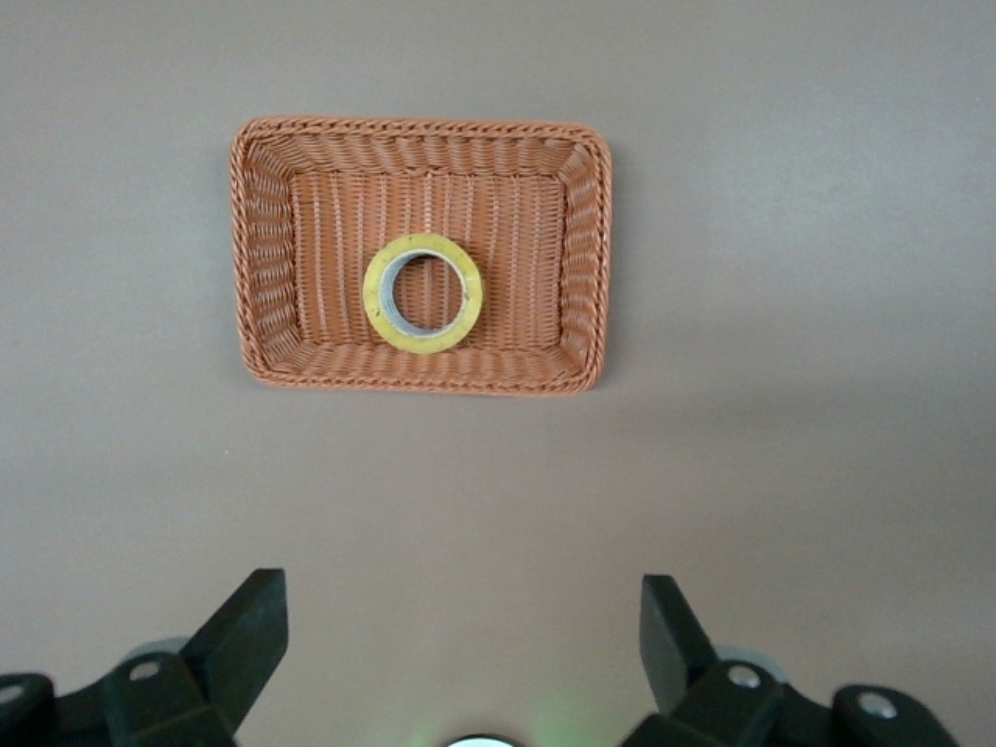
Question: Would making a life-size cutout of the tape as large as the brown basket near <327, 187> really is require scaling it up?
Answer: yes

Question: Between saying the brown basket near <327, 187> is on the photo's right and saying it is on the photo's left, which is accurate, the second or the first?
Answer: the second

Question: Would recording the width of the tape in place of the width of the brown basket near <327, 187> underestimate or overestimate the true width of the brown basket near <327, 187>?
Answer: underestimate

Question: If the brown basket near <327, 187> is the target, which direction of camera turn would correct the aim, left or right?
Answer: left

